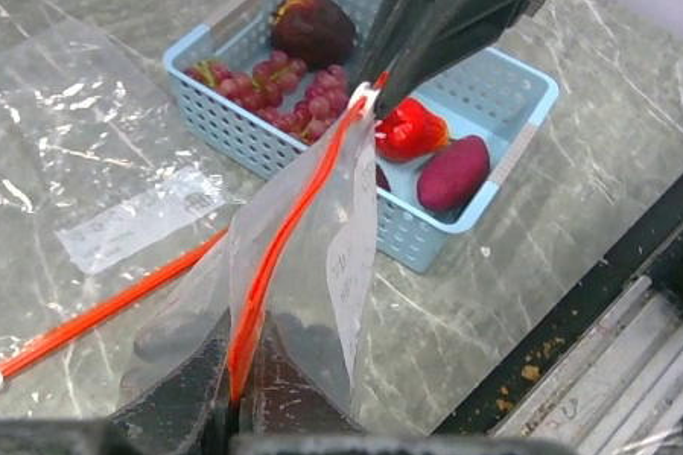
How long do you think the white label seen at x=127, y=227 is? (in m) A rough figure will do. 0.14 m
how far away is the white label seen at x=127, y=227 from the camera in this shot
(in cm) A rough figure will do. 52 cm
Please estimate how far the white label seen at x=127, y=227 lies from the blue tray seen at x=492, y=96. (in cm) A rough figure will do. 36 cm
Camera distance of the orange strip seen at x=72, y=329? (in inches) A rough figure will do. 18 in
